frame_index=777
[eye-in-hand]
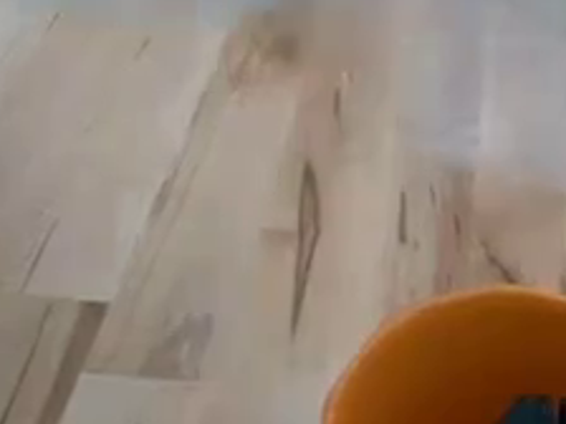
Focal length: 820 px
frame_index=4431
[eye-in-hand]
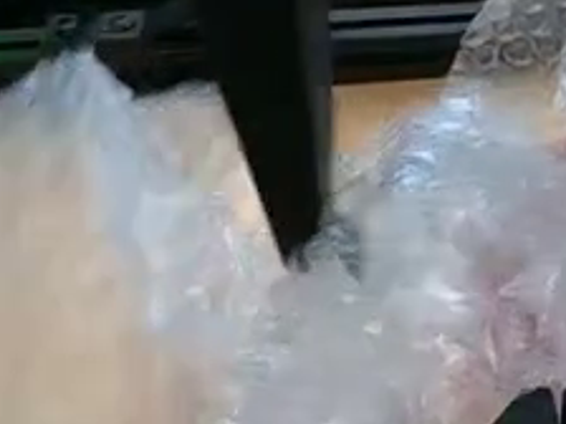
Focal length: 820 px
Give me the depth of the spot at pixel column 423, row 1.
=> Roughly 35.7 centimeters.
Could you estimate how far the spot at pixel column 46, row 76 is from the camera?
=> Roughly 34.5 centimeters.
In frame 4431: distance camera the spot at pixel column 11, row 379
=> Roughly 25.6 centimeters.
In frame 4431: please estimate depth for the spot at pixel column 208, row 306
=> Roughly 26.4 centimeters.
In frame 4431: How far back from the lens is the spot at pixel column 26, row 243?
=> Roughly 29.6 centimeters.
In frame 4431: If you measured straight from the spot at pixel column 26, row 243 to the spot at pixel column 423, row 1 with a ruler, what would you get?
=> Roughly 18.5 centimeters.
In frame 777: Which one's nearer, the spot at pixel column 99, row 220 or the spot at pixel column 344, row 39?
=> The spot at pixel column 99, row 220.
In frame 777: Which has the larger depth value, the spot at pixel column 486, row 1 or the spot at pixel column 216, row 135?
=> The spot at pixel column 486, row 1.
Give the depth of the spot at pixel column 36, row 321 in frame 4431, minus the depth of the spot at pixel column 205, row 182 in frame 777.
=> -11.0 centimeters.
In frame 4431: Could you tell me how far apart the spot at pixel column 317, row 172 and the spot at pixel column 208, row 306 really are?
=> Roughly 15.7 centimeters.
